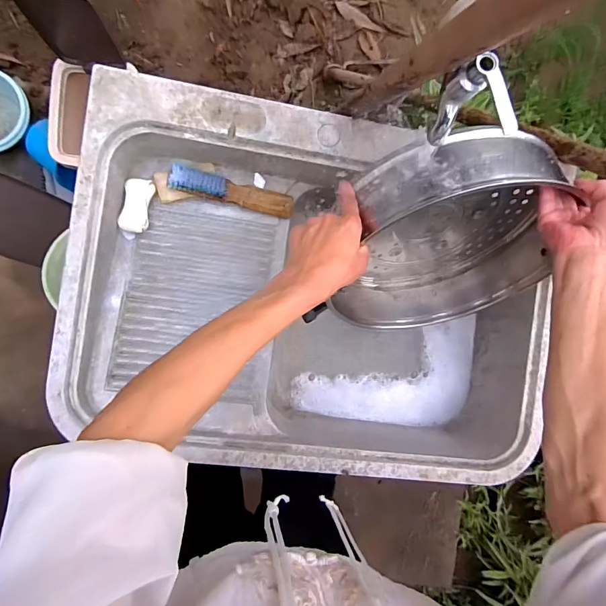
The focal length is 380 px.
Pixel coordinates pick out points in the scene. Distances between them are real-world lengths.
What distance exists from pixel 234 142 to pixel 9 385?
130.4cm

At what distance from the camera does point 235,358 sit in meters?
0.312

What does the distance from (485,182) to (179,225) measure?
483 mm

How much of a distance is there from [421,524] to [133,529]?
144.4 cm

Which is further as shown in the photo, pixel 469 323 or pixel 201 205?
pixel 469 323

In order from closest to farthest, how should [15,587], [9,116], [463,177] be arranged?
[15,587]
[463,177]
[9,116]

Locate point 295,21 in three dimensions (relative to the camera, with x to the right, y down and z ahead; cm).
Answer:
(-3.1, -113.2, 150.7)

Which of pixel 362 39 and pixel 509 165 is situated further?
pixel 362 39

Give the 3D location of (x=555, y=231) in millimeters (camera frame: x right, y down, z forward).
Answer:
(260, -74, 386)

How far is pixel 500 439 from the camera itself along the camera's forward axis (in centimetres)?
72.6

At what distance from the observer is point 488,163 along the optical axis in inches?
15.69

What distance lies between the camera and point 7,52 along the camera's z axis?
1345 mm

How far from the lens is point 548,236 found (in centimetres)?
39.5

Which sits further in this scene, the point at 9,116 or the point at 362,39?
the point at 362,39

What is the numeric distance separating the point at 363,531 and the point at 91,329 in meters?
1.209

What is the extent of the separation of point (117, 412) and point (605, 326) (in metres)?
0.413

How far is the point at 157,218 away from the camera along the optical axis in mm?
643

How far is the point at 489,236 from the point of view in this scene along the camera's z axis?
0.640 m

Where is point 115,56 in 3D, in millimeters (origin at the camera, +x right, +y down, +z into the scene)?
(-470, -616, 938)

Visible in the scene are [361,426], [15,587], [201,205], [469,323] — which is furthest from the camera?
[469,323]

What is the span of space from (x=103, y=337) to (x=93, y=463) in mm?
432

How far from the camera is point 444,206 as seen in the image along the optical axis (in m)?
0.570

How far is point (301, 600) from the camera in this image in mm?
277
